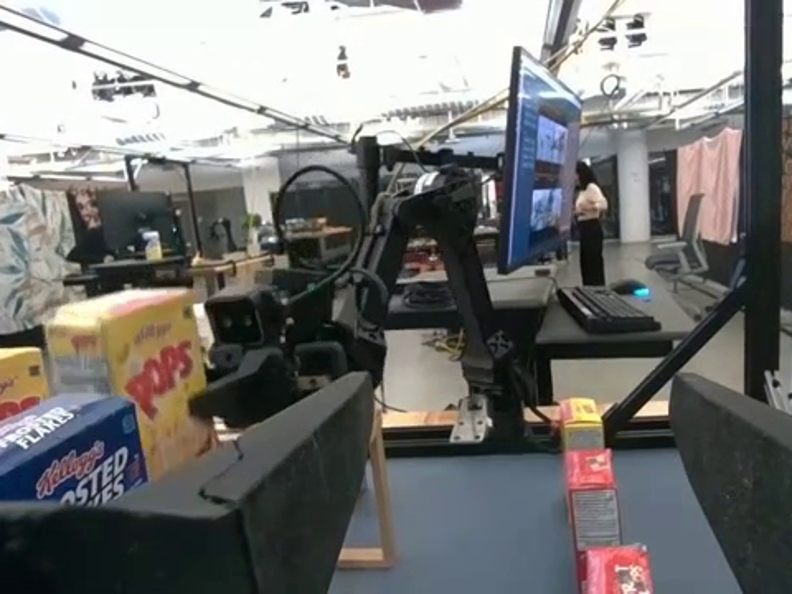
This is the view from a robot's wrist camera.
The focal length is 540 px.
The vertical direction in the picture that takes the red box near (619, 563) to the blue cereal box near (58, 454) is up.
depth from camera, the red box near (619, 563) vs the blue cereal box near (58, 454): farther
Since the blue cereal box near (58, 454) won't move, the red box near (619, 563) must go to the left in the image to meet it.
